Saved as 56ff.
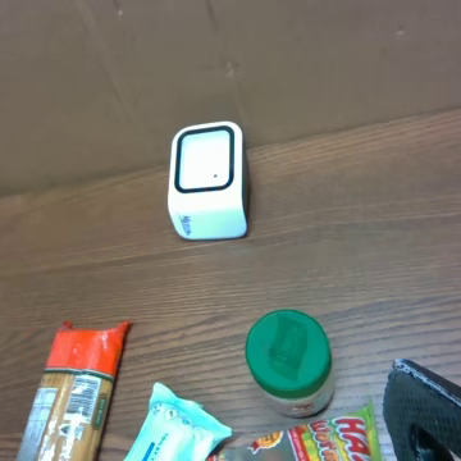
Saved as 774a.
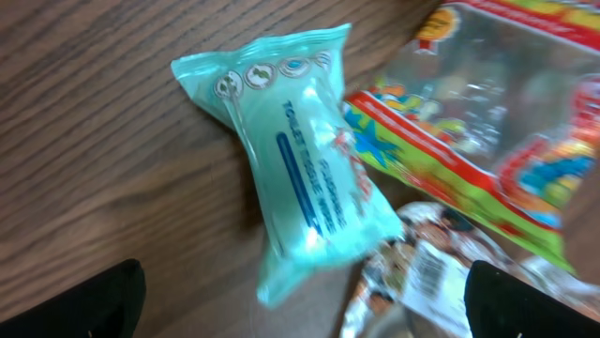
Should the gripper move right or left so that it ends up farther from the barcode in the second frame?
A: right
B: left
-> B: left
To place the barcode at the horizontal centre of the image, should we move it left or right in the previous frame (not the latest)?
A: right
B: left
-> A: right
